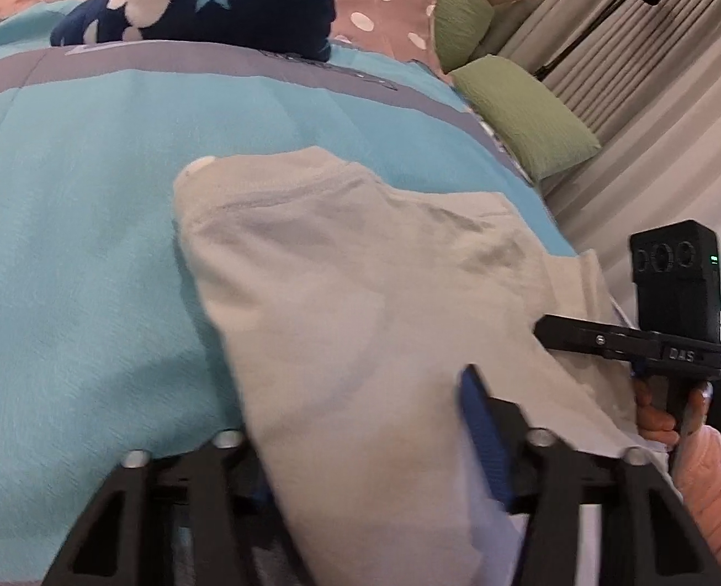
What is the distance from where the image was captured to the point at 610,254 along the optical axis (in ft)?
3.193

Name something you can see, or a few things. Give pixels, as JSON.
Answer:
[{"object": "turquoise bed cover", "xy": [88, 204]}, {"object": "cream garment", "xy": [348, 287]}, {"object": "navy star-print blanket", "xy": [215, 0]}]

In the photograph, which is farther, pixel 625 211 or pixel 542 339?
pixel 625 211

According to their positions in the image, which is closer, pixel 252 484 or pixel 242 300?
pixel 252 484

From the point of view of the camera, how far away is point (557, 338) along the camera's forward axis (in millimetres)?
158

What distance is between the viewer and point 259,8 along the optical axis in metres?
0.243

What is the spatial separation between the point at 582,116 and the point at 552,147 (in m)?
0.345

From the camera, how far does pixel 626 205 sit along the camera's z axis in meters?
0.881

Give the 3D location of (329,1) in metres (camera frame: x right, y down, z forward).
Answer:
(-0.039, -0.300, 0.254)

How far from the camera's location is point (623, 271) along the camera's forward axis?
94.5 centimetres

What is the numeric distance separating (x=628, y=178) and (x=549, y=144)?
38.7 cm

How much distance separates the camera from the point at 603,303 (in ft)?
0.630

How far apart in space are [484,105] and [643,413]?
3.332 feet

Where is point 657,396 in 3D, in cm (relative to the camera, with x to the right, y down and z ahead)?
(18.8, 6.9, 14.8)

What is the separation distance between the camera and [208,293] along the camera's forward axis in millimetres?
96

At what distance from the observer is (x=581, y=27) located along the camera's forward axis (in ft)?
2.537

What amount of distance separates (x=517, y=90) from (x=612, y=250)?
65.1 centimetres

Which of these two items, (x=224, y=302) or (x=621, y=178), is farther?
(x=621, y=178)
